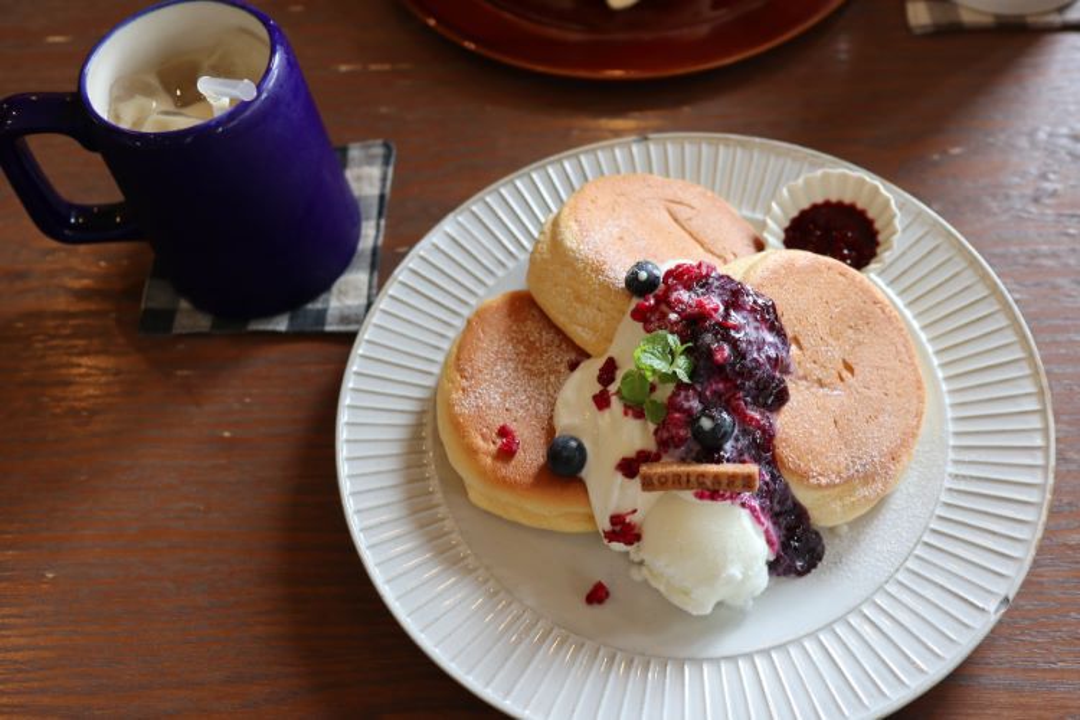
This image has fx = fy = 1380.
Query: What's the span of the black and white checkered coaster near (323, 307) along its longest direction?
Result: 4.8 inches
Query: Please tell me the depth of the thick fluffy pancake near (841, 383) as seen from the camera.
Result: 20.0 inches
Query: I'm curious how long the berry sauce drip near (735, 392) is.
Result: 4.6 inches
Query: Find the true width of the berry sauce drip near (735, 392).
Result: 2.1 inches
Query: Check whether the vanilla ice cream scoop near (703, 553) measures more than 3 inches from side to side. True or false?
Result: False
